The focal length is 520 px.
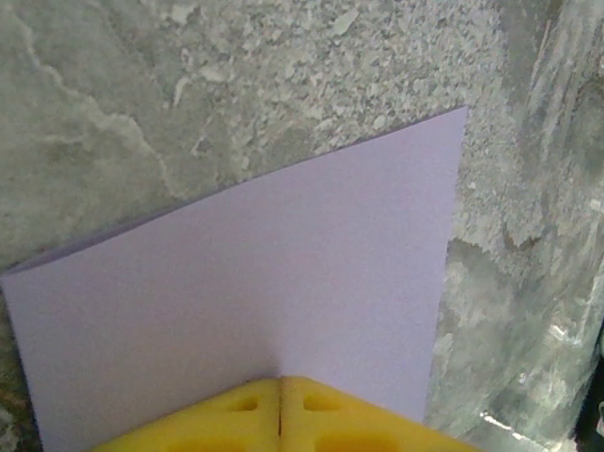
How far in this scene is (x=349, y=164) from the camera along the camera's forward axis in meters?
0.09

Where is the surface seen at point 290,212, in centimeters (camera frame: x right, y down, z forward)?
(-0.2, -0.2, 8.2)

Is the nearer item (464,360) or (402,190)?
(402,190)

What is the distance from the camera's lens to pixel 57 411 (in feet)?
0.20

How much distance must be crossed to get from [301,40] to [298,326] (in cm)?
4.8

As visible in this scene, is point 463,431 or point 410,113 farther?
point 463,431

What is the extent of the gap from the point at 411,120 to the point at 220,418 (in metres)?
0.06

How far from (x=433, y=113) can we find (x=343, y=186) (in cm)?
2.9

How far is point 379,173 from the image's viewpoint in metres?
0.10

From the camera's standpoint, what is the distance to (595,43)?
17.0cm

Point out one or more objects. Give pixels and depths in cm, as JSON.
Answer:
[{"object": "paper sheet", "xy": [249, 278], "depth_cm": 8.0}]

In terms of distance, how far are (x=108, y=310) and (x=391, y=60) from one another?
62mm

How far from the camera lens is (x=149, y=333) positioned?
0.224 feet

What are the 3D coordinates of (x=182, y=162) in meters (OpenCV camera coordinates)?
(-0.015, -0.008, 0.064)

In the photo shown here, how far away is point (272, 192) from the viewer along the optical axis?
0.255ft

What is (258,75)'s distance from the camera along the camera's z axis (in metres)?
0.07

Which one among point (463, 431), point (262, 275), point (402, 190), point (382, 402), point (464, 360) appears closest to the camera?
point (262, 275)

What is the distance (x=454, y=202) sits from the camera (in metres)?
0.13
